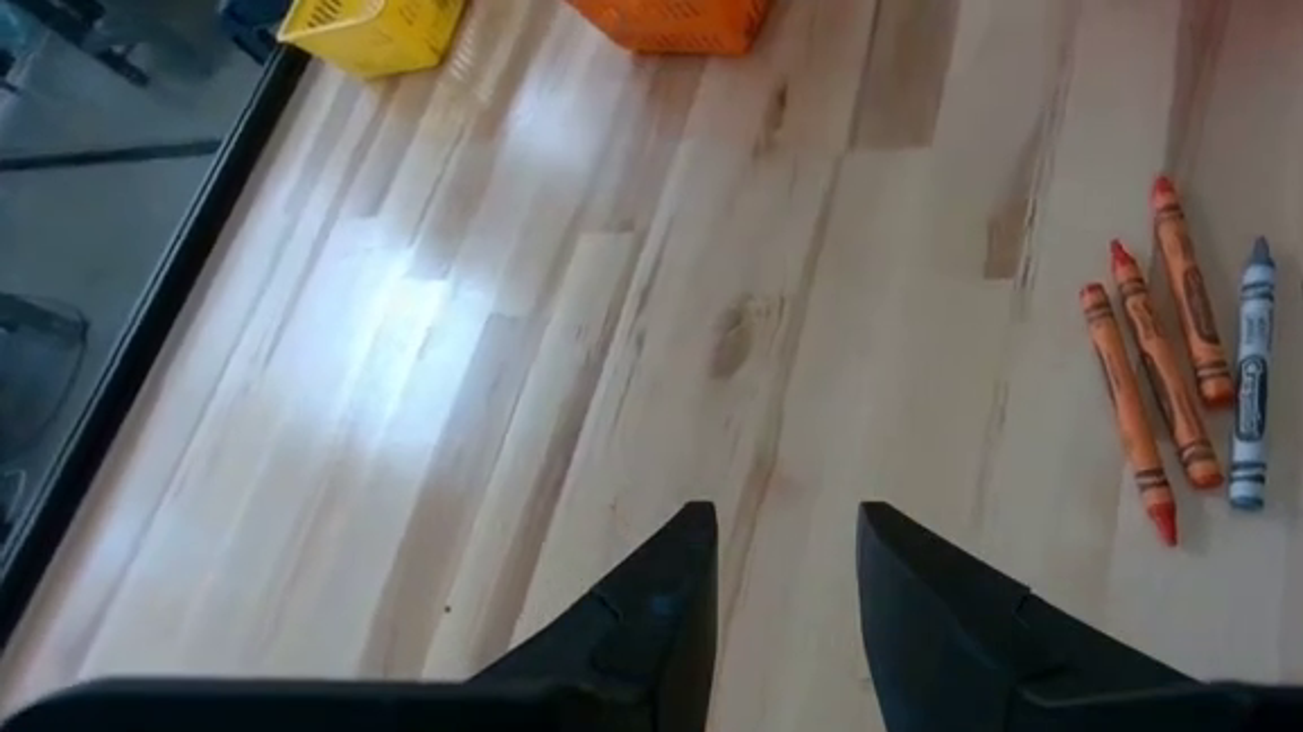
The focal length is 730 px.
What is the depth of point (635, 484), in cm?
31.4
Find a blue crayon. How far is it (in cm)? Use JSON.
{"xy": [1256, 285], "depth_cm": 23.0}
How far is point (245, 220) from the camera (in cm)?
55.4
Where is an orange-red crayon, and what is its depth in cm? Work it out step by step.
Pixel: (1141, 452)
Opposite edges: (1090, 284), (1171, 545)
Size in the image = sqrt((1171 - 1090)^2 + (545 - 284)^2) = 273 px
True size ≈ 9.1 cm
Depth = focal length * true size / size in the image = 730 * 9.1 / 273 = 24.3 cm
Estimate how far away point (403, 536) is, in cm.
36.2
